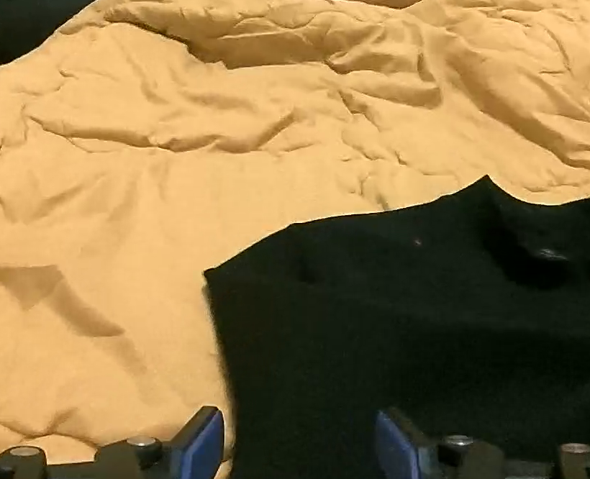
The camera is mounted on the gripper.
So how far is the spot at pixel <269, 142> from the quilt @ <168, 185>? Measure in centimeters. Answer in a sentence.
Going straight from the spot at pixel <269, 142> to the quilt @ <168, 185> covers 13.0 centimeters.

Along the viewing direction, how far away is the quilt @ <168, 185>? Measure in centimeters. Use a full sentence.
The distance between the camera and the quilt @ <168, 185> comes out to 42.5 centimeters.

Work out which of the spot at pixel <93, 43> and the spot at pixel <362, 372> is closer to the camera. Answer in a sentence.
When the spot at pixel <93, 43> and the spot at pixel <362, 372> are compared by distance to the camera, the closer is the spot at pixel <362, 372>.

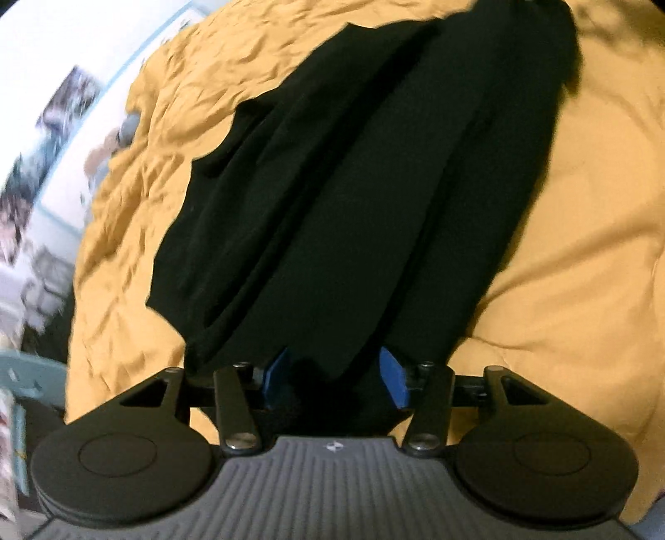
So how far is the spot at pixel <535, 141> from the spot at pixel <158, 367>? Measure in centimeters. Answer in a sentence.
Going straight from the spot at pixel <535, 141> to the spot at pixel <158, 367> covers 37.3 centimeters.

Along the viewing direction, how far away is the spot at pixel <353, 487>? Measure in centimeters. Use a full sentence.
The distance between the camera and the spot at pixel <353, 487> comes out to 4.8 centimeters.

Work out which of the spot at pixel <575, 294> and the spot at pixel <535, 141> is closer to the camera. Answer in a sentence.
When the spot at pixel <575, 294> and the spot at pixel <535, 141> are compared by distance to the camera, the closer is the spot at pixel <575, 294>.

